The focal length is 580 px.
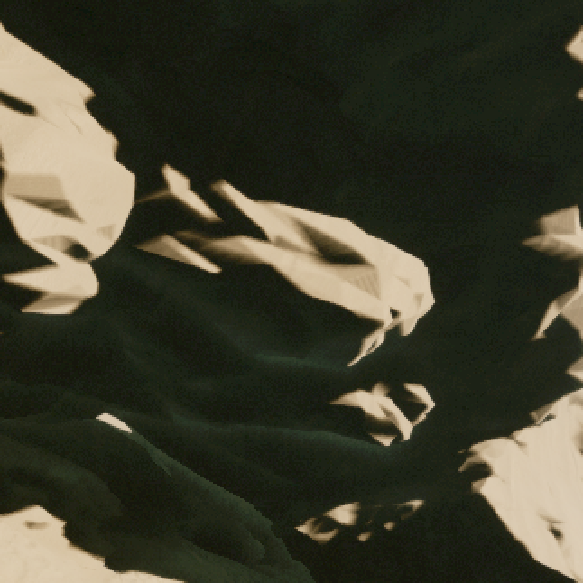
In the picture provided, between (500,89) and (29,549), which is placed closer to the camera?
(29,549)

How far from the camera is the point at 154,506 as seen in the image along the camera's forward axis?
2034cm

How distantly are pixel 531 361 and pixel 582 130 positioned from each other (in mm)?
7144

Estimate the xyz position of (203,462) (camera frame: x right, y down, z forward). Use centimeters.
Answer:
(-308, 623, 2084)

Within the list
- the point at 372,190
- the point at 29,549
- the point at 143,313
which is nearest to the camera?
the point at 29,549

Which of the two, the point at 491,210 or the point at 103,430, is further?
the point at 103,430

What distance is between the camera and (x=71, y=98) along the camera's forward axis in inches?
473

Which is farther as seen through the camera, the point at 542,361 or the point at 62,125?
the point at 542,361

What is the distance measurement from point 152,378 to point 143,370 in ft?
1.10

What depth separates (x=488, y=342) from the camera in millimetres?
17424

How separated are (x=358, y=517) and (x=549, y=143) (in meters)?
12.2

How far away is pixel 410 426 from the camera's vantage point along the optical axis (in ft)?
55.6

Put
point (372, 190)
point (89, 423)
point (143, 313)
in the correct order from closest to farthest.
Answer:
point (143, 313) → point (372, 190) → point (89, 423)

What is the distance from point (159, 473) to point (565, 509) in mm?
13947

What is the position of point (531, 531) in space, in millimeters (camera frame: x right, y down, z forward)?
(6673, 6672, 15087)

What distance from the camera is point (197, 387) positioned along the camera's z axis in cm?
1729

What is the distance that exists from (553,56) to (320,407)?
1110 cm

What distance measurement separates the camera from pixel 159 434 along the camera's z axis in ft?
67.9

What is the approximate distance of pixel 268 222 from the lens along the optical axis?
13399 mm

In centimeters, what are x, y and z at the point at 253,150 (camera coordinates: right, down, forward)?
(-85, -339, 1446)

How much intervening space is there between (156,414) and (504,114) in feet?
45.1

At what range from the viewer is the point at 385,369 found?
16.3 meters

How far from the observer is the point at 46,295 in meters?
11.9
